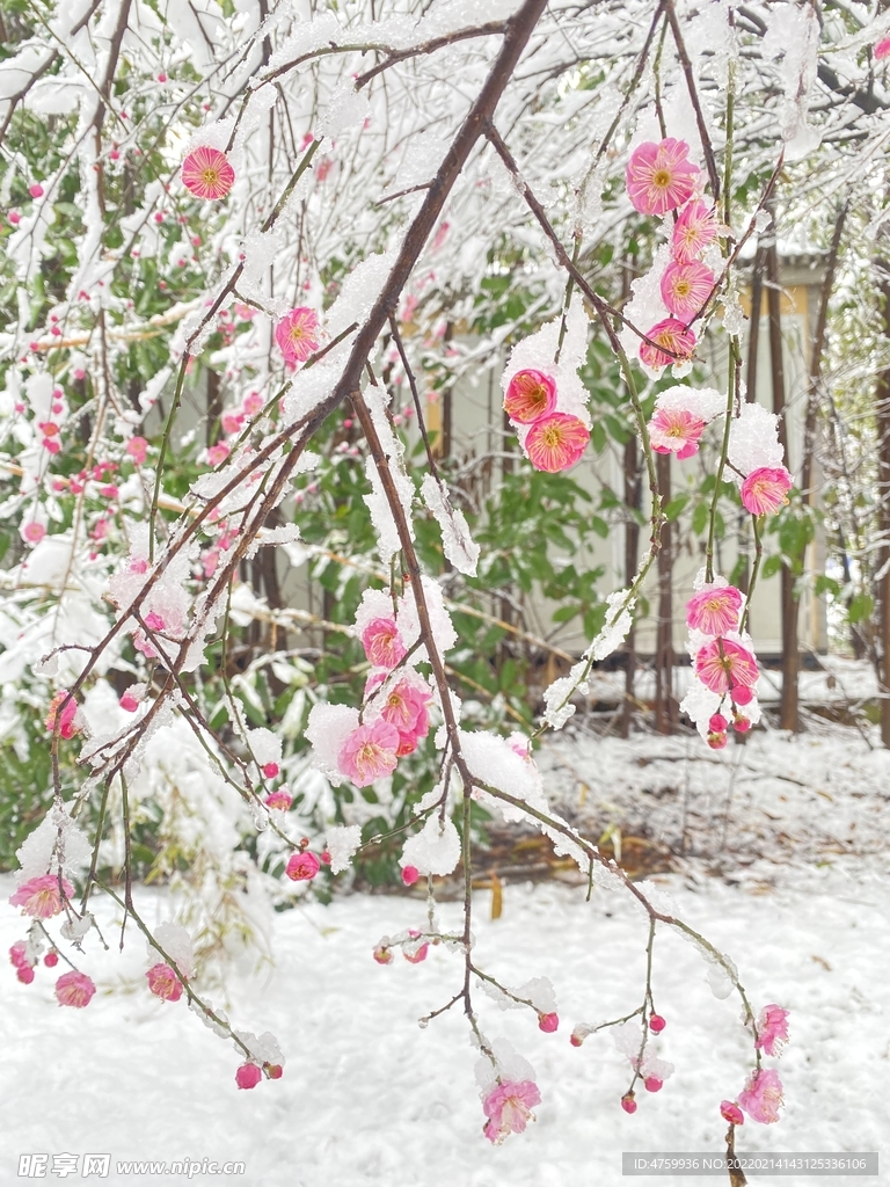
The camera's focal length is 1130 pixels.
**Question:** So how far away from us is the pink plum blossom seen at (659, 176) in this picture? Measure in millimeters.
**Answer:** 378 mm

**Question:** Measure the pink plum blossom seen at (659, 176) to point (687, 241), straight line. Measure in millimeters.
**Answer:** 26 mm

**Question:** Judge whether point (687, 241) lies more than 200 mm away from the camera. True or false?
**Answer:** True

